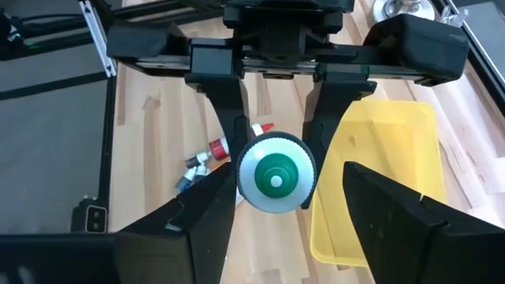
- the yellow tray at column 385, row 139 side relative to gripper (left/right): Right
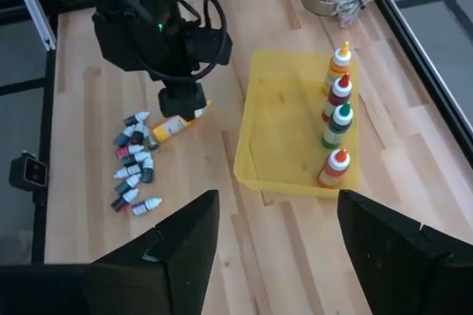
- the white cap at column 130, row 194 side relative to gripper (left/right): Left
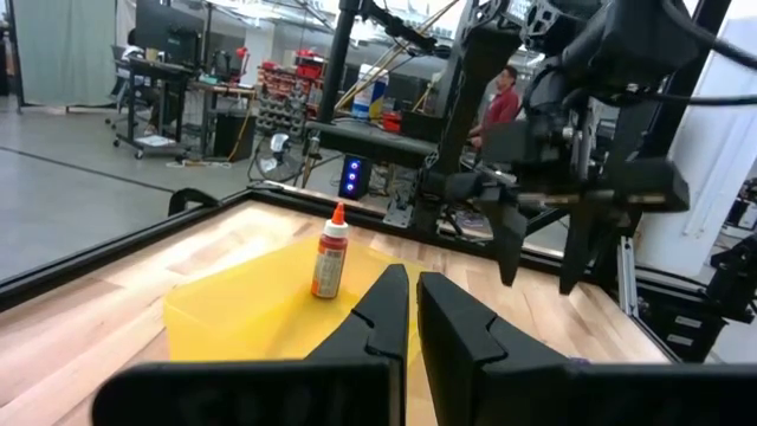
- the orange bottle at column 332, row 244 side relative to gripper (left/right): Left
